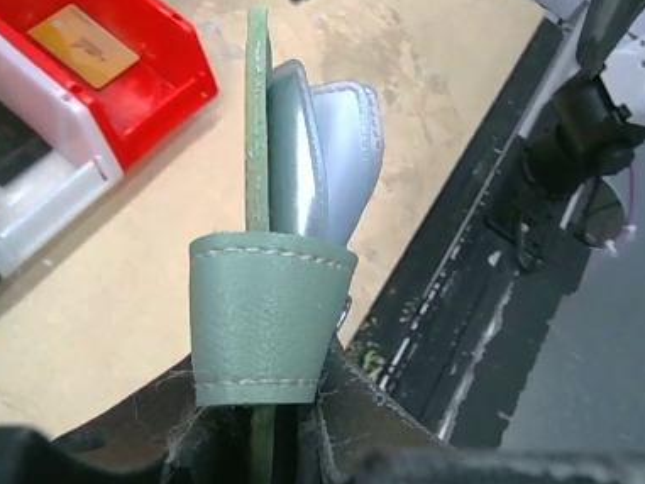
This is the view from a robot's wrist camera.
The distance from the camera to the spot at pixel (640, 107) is 20.8 in.
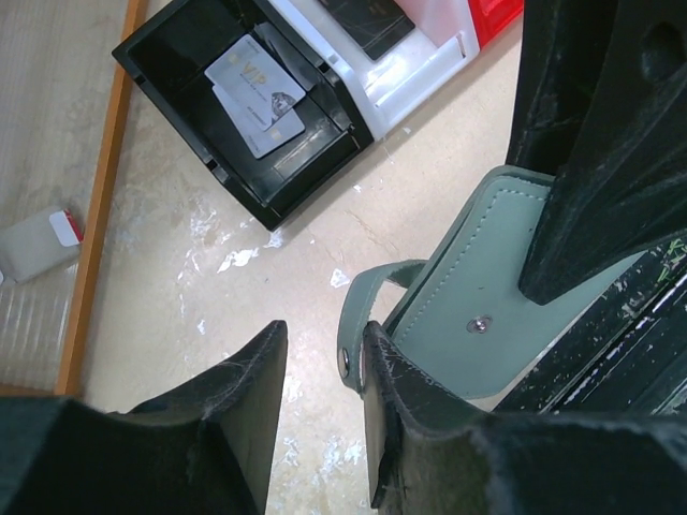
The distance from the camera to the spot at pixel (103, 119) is 15.8 in.
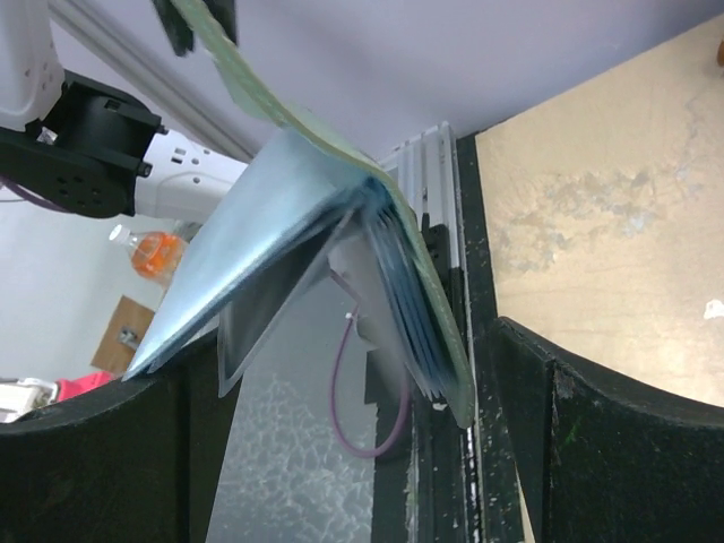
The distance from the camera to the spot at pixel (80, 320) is 92.9 in.
